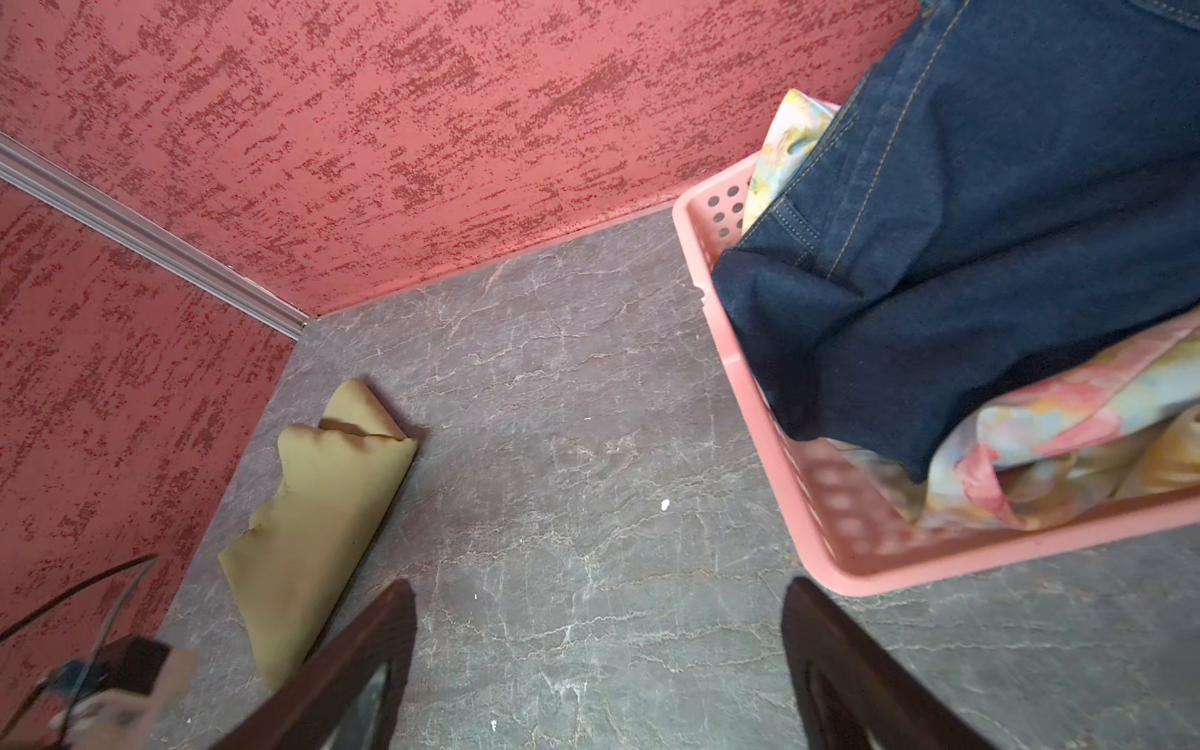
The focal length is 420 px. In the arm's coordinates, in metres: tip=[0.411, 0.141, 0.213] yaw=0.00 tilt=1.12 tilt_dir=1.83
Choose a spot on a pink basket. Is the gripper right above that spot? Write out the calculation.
Pink basket: at (864, 553)
Going straight down, the gripper lands at: (760, 647)
Offset right in the picture ≈ 0.065 m
Offset up in the picture ≈ 0.041 m
Picture right, in the arm's axes = (cos(yaw), sin(yaw)) = (cos(0.00), sin(0.00)) = (1.000, 0.000)
Picture up, in the arm's axes = (-sin(yaw), cos(yaw)) = (0.000, 1.000)
Move = offset right × picture right + offset up × picture up = 0.065 × (1.000, 0.000) + 0.041 × (0.000, 1.000) = (0.065, 0.041) m
New position = tip + move = (0.411, 0.141) + (0.065, 0.041) = (0.476, 0.182) m
Length of the move = √(0.065² + 0.041²) = 0.077 m
Lined up (within 0.02 m)? 0.077 ≥ 0.02, so no
